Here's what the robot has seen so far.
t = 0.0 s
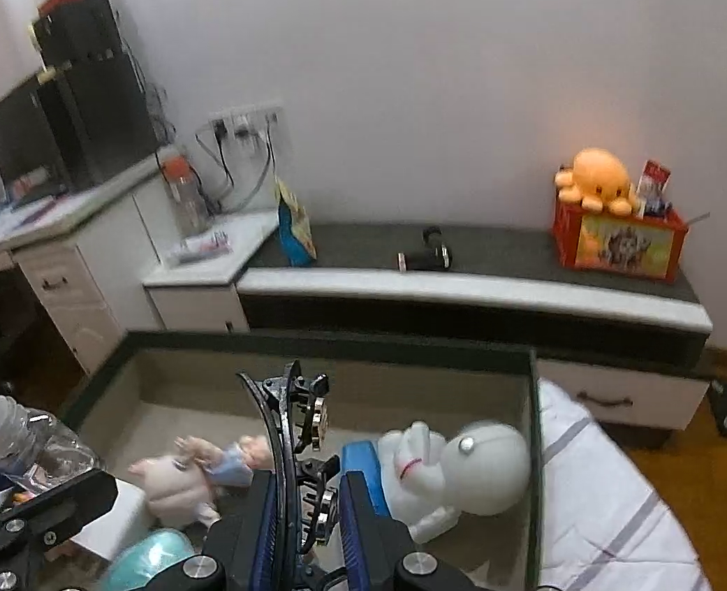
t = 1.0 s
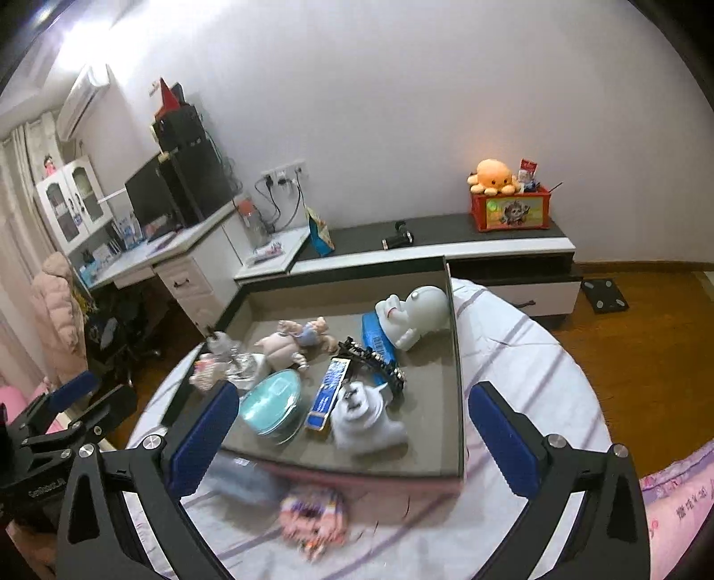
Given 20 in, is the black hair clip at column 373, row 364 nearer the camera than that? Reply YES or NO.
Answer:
YES
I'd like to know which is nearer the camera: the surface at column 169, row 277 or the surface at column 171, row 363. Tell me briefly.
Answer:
The surface at column 169, row 277 is nearer the lens.
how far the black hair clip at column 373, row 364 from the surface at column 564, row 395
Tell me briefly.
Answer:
7 in
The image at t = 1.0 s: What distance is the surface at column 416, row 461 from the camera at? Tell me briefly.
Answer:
Approximately 7 in.
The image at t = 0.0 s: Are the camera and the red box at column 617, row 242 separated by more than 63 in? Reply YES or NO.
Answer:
NO
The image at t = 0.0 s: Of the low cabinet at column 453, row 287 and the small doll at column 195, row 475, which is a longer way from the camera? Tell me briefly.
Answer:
The low cabinet is farther.
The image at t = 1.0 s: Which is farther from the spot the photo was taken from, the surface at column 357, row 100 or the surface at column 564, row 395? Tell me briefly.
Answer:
That would be the surface at column 357, row 100.
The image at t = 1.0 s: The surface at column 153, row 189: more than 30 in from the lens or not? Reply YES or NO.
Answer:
YES
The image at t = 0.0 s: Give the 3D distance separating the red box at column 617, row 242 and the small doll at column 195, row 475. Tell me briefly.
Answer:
Approximately 39 in.
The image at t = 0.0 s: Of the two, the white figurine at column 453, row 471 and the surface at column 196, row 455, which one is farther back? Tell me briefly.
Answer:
Farther: the surface at column 196, row 455
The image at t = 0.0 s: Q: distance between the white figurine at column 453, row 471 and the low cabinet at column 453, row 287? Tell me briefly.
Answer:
Just about 31 in.
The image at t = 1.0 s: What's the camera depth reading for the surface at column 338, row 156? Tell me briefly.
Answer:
About 43 in.
